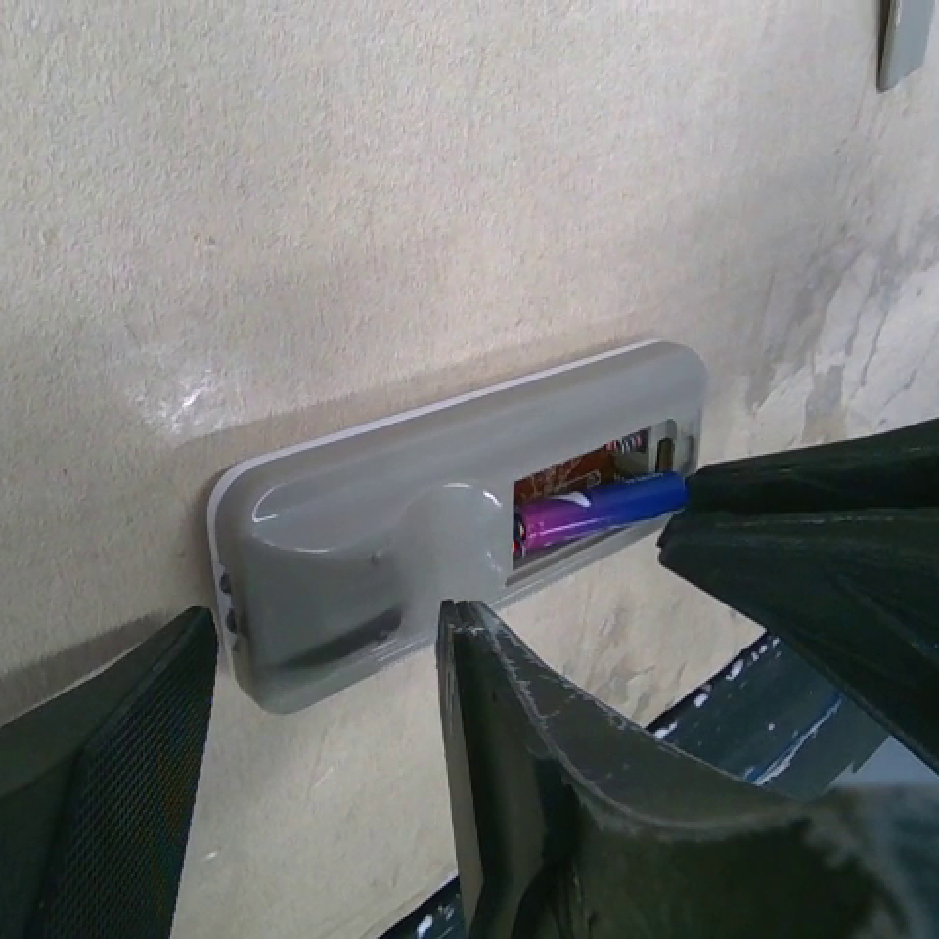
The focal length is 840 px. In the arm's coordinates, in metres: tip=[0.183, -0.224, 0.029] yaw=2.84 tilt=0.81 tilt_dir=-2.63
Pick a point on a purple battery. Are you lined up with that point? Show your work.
Purple battery: pixel (556, 519)
Going straight down, the gripper lands at: (328, 608)
Error right in the picture: about 0.057 m
Error up in the picture: about 0.006 m
Picture right, in the arm's axes = (cos(yaw), sin(yaw)) = (cos(2.84), sin(2.84)) = (-0.955, 0.297)
Picture up, in the arm's axes = (-sin(yaw), cos(yaw)) = (-0.297, -0.955)
Move = error right * picture right + error up * picture up = 0.057 * (-0.955, 0.297) + 0.006 * (-0.297, -0.955) = (-0.056, 0.011) m
New position = tip + move = (0.183, -0.224) + (-0.056, 0.011) = (0.127, -0.213) m
Length of the move = sqrt((-0.056)^2 + 0.011^2) = 0.057 m
Lined up (within 0.02 m)? 0.057 >= 0.02, so no
